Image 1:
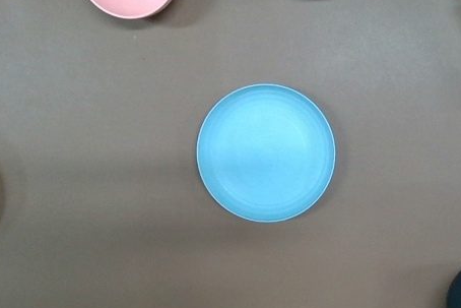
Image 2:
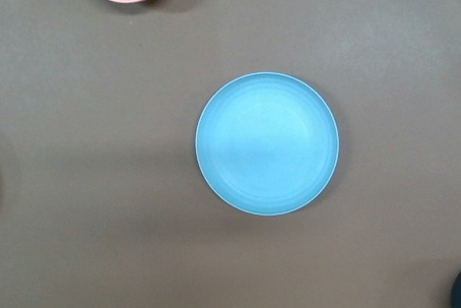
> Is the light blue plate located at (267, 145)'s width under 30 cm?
yes
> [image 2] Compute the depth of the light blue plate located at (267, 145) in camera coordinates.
56.7 cm
